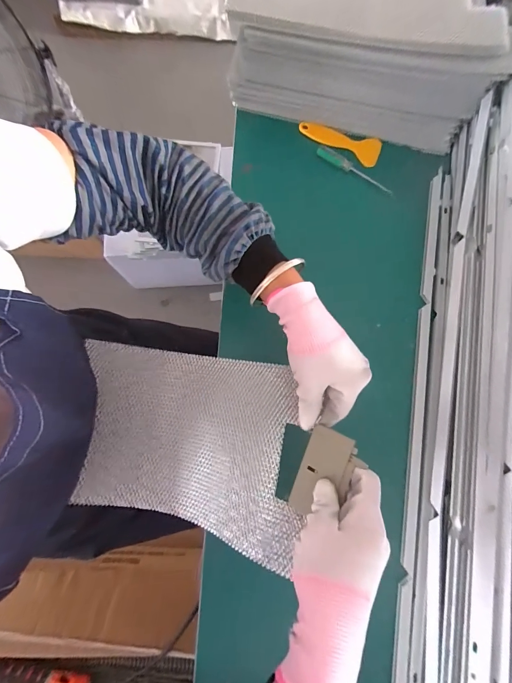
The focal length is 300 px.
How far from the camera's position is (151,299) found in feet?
4.249

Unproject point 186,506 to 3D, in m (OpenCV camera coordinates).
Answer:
(-0.085, 0.201, 0.371)

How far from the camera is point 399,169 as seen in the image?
0.461 metres

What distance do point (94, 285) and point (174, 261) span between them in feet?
1.119

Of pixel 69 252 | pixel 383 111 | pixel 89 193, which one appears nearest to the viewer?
pixel 89 193

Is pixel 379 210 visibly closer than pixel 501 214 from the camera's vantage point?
No

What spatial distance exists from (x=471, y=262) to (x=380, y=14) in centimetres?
59.6

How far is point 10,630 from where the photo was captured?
20.19 inches

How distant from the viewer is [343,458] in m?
0.280

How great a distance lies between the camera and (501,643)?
0.294 meters

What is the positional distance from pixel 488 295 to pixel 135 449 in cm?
48.9

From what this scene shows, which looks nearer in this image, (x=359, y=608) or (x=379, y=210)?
(x=359, y=608)

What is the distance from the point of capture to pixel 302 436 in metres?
0.312

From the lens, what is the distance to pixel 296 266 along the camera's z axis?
0.956ft

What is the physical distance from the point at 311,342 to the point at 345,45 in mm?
397

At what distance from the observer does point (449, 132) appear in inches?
17.78

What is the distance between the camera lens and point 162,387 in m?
0.406

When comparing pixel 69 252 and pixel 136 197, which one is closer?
pixel 136 197

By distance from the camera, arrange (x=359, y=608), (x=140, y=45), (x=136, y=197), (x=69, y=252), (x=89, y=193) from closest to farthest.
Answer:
(x=359, y=608)
(x=89, y=193)
(x=136, y=197)
(x=69, y=252)
(x=140, y=45)

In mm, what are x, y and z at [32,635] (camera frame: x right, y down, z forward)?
(-377, 495, 513)

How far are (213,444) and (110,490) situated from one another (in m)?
0.144

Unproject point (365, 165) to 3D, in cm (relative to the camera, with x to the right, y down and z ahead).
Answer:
(16.9, -27.1, 46.5)

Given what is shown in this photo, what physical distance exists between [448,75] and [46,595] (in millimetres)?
1051
